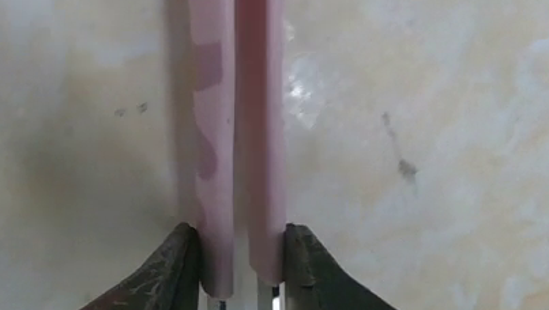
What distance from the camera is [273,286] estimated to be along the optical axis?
0.517 feet

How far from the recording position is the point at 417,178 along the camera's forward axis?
0.555ft

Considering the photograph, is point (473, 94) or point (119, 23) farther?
point (473, 94)

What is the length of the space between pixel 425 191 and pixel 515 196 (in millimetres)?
31

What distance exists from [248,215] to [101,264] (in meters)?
0.040

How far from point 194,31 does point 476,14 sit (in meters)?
0.081

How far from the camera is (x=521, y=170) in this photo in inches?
7.01

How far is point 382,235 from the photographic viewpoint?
6.66 inches

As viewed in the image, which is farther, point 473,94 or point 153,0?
point 473,94

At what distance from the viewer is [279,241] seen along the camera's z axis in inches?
6.13

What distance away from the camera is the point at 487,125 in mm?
172

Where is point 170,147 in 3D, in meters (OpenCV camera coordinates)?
(-0.026, -0.002, 0.150)

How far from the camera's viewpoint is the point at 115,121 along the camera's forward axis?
0.145 m

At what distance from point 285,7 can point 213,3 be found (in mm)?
22

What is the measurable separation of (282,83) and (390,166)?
40mm

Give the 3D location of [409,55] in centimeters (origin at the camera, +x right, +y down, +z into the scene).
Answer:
(3.7, -2.7, 16.3)

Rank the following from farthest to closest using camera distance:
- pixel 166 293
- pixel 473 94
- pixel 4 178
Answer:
pixel 473 94, pixel 4 178, pixel 166 293

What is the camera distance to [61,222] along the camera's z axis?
145 mm

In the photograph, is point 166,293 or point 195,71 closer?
point 166,293

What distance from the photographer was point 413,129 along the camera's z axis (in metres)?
0.166

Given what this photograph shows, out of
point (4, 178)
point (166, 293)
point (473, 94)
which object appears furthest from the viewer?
point (473, 94)

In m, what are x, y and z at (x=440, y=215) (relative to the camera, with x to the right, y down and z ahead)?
(0.048, 0.018, 0.173)

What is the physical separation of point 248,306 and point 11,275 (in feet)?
0.201
